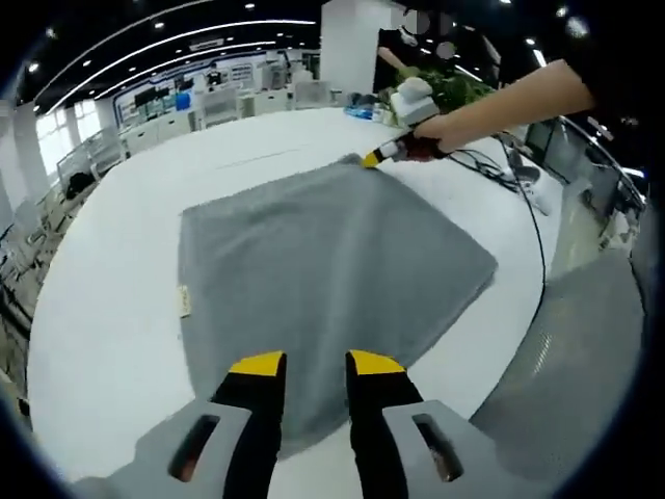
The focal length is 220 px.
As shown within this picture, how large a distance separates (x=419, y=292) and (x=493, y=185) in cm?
48.6

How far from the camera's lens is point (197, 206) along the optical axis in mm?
322

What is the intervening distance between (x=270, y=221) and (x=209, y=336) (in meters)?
0.171

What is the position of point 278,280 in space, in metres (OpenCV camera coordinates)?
(-0.049, 0.028, 0.224)

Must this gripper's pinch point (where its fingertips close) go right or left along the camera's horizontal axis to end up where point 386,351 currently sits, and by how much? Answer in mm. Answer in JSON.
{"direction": "right", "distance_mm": 55}

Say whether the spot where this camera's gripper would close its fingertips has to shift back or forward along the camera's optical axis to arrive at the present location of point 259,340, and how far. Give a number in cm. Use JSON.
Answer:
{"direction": "forward", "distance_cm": 5.3}

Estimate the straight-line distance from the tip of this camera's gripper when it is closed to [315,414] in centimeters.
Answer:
7.3

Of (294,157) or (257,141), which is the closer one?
(294,157)

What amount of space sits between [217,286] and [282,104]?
2801mm

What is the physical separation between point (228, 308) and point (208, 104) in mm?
2778

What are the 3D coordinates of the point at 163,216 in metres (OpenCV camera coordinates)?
(-0.283, -0.063, 0.305)

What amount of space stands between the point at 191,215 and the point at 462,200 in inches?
19.52

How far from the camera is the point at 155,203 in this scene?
1.111 ft

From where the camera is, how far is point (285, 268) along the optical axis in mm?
236

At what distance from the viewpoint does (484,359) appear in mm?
159

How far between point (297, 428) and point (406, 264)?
204mm

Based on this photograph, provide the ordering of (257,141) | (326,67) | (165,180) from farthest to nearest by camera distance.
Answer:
1. (326,67)
2. (257,141)
3. (165,180)

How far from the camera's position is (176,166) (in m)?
0.468

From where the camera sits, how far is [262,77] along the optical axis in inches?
97.40

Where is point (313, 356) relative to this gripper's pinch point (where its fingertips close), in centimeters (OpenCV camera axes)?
(-0.8, 3.5, 4.6)

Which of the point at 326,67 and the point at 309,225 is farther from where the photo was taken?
the point at 326,67

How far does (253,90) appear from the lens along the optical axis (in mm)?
2249

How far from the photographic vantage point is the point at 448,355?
16.8 centimetres

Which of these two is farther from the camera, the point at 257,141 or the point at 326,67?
the point at 326,67

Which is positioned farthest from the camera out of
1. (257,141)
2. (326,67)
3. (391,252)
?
(326,67)

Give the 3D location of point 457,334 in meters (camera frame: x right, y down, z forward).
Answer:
(0.132, 0.081, 0.182)

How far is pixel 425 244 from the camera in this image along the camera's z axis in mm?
270
